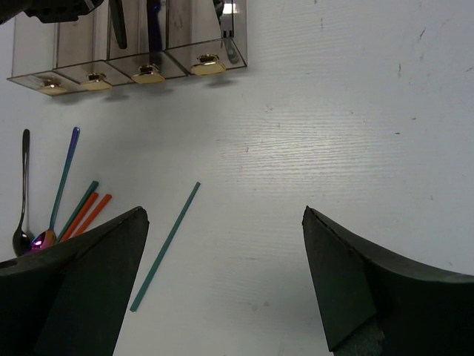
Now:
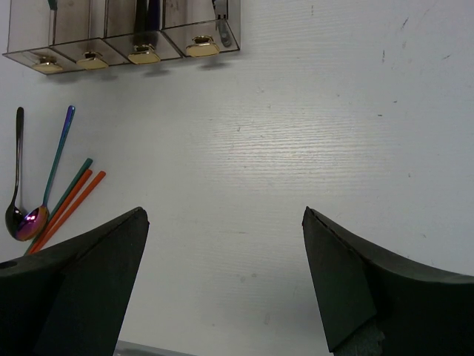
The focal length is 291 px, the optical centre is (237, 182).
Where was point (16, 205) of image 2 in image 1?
[23, 229]
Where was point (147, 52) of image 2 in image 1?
[151, 72]
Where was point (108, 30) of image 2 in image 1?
[111, 52]
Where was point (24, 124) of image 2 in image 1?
[30, 146]
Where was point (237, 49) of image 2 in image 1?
[244, 65]
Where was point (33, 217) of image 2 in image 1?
[39, 242]
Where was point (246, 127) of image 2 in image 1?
[255, 148]
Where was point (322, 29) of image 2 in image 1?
[333, 43]
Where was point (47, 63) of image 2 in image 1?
[52, 85]
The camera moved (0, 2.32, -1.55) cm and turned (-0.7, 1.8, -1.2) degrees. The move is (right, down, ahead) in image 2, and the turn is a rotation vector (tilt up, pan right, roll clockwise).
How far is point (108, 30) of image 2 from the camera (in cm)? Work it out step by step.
Same point in image 1: (111, 52)
Lens distortion: small
With the camera's turn undone = (111, 52) rotated by (0.7, -1.8, 1.2) degrees = (102, 43)
Shift in y = 43 − 30 = 13 px
Pixels from centre = 43 − 182 = -139 px
Depth = (focal length × move down − pixels from centre × move ahead) / shift = (291 × 2.32 − (-139) × (-1.55)) / 13 = (675.12 − 215.45) / 13 = 459.67 / 13 = 35.4 cm
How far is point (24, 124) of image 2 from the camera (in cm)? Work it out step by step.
Same point in image 1: (30, 146)
Lens distortion: small
With the camera's turn undone = (30, 146) rotated by (0.7, -1.8, 1.2) degrees = (16, 137)
Shift in y = 137 − 124 = 13 px
Pixels from centre = 137 − 182 = -45 px
Depth = (focal length × move down − pixels from centre × move ahead) / shift = (291 × 2.32 − (-45) × (-1.55)) / 13 = (675.12 − 69.75) / 13 = 605.37 / 13 = 46.6 cm
